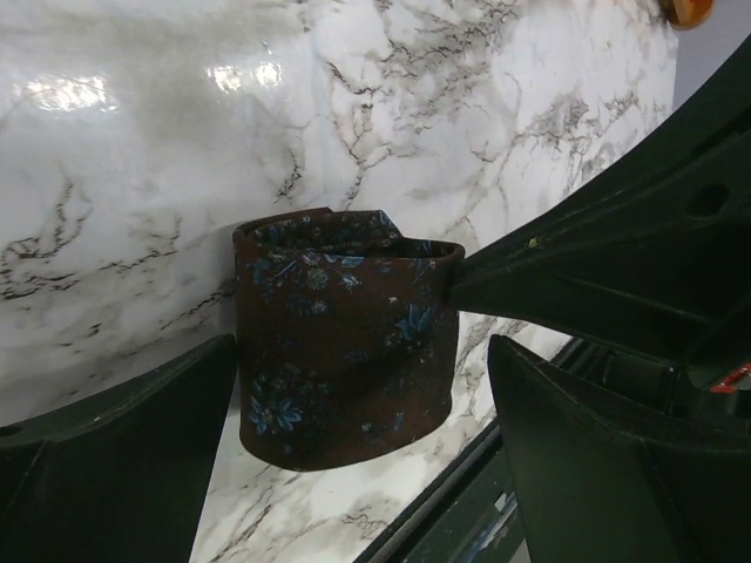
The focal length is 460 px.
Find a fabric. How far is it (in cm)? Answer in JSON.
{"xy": [347, 331], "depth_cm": 13.7}
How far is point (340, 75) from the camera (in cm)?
19.1
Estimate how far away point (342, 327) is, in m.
0.136
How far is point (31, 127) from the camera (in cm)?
11.9
